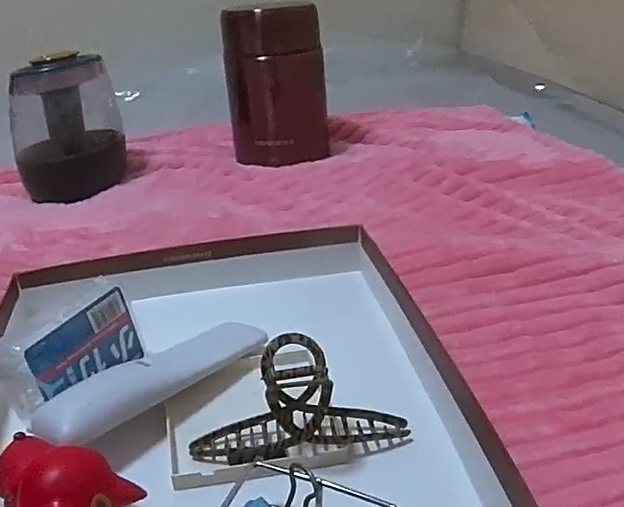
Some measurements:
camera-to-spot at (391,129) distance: 0.827 meters
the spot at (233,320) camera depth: 0.421 meters
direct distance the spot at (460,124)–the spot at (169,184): 0.406 meters
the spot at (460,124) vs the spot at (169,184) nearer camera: the spot at (169,184)
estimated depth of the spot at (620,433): 0.317 meters
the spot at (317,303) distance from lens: 0.437 meters
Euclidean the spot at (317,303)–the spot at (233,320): 0.058 meters
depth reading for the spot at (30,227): 0.588 meters
